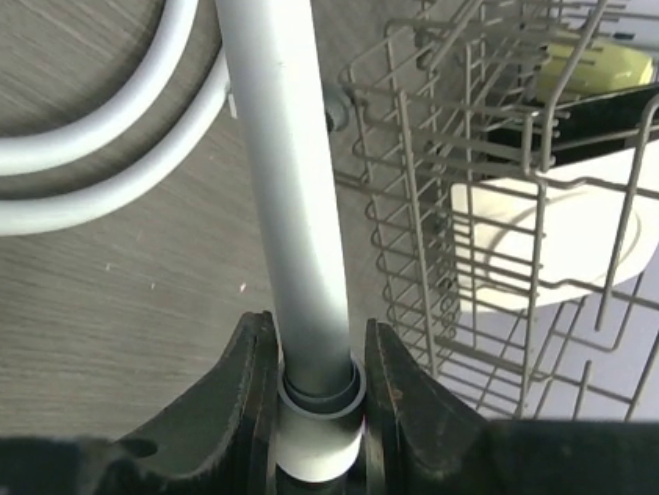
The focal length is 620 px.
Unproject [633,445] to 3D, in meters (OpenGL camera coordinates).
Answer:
(0.017, -0.011, -0.034)

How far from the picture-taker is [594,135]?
1.903ft

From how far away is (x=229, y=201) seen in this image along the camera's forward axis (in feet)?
1.215

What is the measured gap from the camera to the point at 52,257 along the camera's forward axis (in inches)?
10.84

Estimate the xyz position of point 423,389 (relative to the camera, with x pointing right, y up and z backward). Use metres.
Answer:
(0.015, -0.023, -0.098)

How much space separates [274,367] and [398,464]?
0.153 feet

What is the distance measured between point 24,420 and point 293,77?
257mm

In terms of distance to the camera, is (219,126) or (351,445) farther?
(219,126)

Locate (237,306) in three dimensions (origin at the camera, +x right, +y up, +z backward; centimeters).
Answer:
(-6.1, -3.9, -40.4)

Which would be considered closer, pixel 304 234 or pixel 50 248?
pixel 304 234

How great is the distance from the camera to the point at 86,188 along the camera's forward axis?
0.270m

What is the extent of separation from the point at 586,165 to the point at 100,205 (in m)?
0.431

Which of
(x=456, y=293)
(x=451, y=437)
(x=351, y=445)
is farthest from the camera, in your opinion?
(x=456, y=293)

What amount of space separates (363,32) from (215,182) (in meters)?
0.177

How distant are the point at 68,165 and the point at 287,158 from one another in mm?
200

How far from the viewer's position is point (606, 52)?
2.187ft

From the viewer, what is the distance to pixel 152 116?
30.1 cm

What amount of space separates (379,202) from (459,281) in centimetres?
17.2

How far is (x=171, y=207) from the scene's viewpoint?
330 millimetres

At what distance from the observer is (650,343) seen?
0.794 m

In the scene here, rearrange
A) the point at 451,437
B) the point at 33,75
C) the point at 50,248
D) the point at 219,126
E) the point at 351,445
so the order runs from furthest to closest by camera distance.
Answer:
the point at 219,126 → the point at 50,248 → the point at 33,75 → the point at 351,445 → the point at 451,437

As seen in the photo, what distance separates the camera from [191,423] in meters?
0.084

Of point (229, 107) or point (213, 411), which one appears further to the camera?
point (229, 107)
